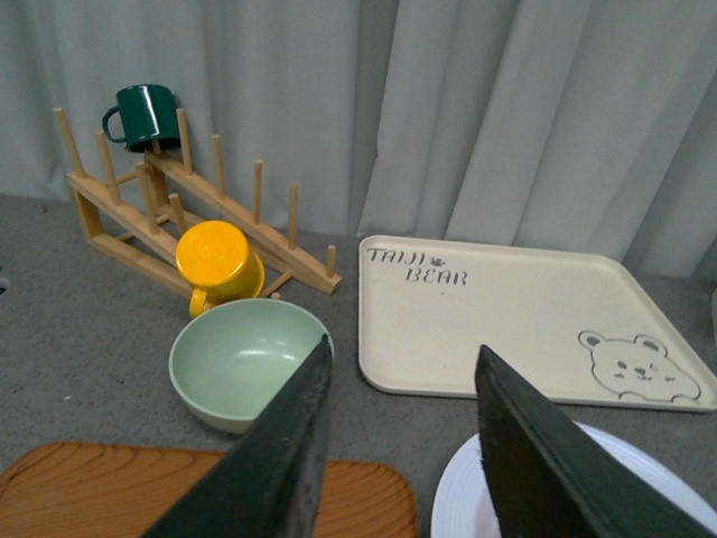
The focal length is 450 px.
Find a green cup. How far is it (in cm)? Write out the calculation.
Position in the image: (146, 107)
Endpoints: (102, 122), (175, 114)
Apparent span = sqrt((175 - 102)**2 + (122 - 114)**2) = 73 px
Real span ~ 9.6 cm
Distance = focal length * real span / apparent span = 450 * 9.6 / 73 = 59.2 cm
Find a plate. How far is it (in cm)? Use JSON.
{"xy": [464, 515], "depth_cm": 31.0}
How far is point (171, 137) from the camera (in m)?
0.560
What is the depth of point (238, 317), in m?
0.421
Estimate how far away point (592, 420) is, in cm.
43.3
